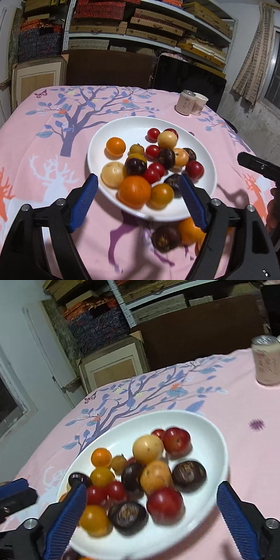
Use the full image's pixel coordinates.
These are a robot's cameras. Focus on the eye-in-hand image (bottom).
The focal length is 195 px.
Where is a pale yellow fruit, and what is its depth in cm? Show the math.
Pixel: (148, 448)
Opposite edges: (133, 456), (161, 441)
Size in the image = √((161 - 133)² + (456 - 441)²) = 32 px
True size ≈ 4.1 cm
Depth = focal length × true size / size in the image = 195 × 4.1 / 32 = 25.0 cm
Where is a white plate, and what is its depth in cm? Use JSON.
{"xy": [211, 435], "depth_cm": 25.2}
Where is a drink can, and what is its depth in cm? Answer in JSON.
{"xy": [268, 360], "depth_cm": 30.3}
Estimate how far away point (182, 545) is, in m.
0.18
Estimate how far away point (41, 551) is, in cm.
6.1
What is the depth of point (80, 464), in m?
0.33
